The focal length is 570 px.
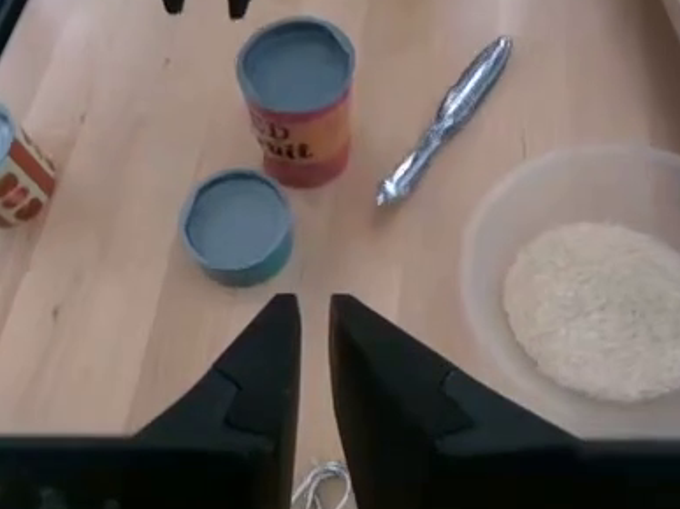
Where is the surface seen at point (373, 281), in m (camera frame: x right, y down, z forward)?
(0.018, 0.016, 0.344)

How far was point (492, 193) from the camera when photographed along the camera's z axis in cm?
32.0

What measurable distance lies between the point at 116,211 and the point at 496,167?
247mm

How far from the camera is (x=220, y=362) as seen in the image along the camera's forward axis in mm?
73

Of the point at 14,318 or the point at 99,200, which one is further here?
the point at 99,200

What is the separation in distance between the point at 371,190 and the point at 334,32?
0.344 ft

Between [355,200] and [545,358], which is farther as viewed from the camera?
[355,200]

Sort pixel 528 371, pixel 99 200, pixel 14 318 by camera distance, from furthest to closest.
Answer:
pixel 99 200
pixel 14 318
pixel 528 371

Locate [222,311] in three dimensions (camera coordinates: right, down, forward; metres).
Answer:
(-0.071, 0.034, 0.336)

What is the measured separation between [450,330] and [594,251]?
9.1cm

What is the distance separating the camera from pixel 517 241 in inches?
13.38

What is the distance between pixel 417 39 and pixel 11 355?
346 mm

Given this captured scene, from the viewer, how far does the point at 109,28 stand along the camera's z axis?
421 mm

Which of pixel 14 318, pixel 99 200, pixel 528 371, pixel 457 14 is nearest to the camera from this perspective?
pixel 528 371

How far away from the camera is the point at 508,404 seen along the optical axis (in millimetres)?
69

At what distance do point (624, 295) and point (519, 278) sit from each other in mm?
54

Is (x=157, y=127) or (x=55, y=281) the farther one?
(x=157, y=127)

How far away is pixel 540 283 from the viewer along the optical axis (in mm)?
332

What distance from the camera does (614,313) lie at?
1.066ft

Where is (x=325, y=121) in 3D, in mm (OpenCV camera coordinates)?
(-8, -71, 305)

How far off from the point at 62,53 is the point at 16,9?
0.242 ft

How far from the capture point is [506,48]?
1.319 feet

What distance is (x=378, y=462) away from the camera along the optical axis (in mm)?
82
